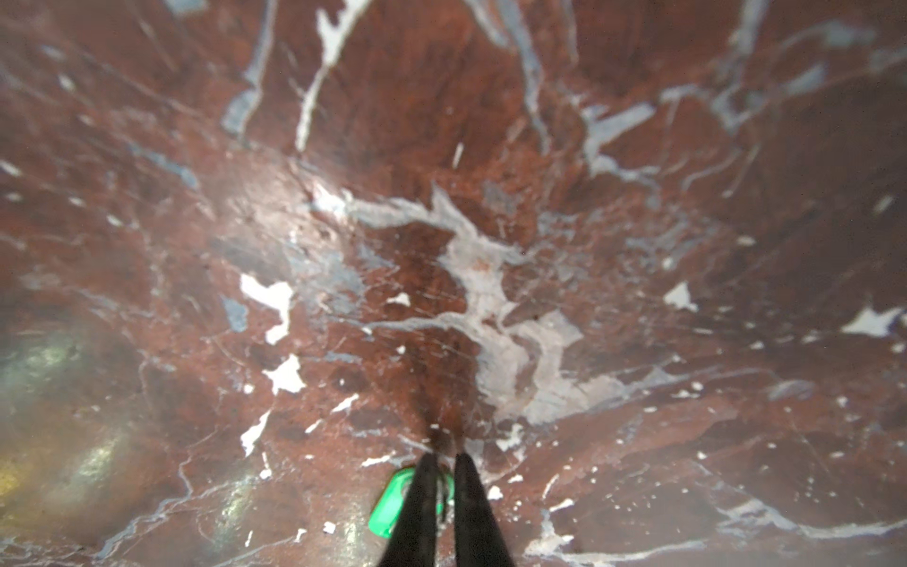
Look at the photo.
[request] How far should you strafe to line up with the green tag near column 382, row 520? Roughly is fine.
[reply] 2 centimeters left
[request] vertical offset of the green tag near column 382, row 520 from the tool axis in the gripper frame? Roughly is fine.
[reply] 4 centimeters down
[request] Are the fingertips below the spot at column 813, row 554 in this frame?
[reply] no
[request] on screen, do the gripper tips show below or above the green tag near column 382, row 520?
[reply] above
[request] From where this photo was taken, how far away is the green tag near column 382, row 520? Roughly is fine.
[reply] 12 centimeters
